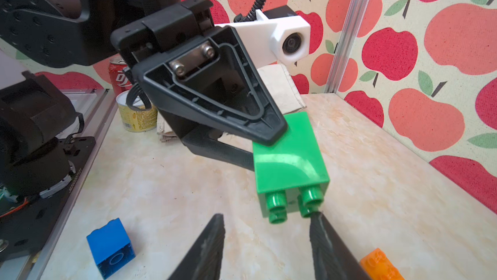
### If the camera pans right, will the blue lego brick near 108,240 drift toward the middle of the frame? Answer in JSON.
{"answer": "no"}

### To line the green square studded brick near 290,167 up horizontally with the blue lego brick near 108,240 in the image, which way should it slide, left or right? Answer in JSON.
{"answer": "left"}

